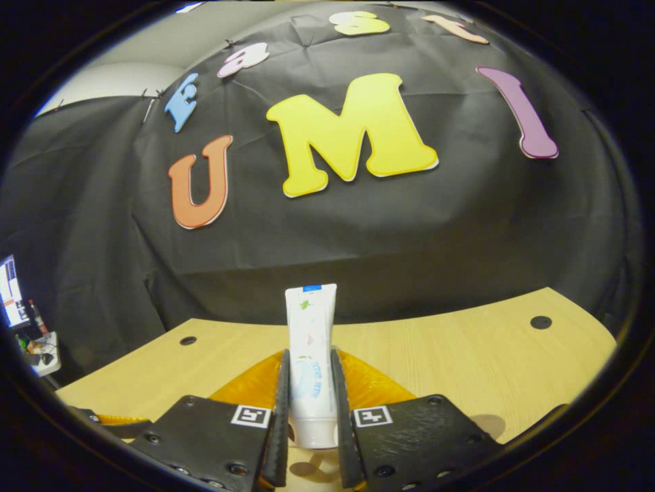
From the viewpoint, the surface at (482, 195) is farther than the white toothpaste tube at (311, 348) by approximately 0.230 metres.
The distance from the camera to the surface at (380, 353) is 0.350 metres.
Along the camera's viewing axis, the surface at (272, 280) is 0.516 metres out.
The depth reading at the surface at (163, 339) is 0.457 metres.
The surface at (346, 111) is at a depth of 0.424 metres.
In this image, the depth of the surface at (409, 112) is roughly 0.373 metres.
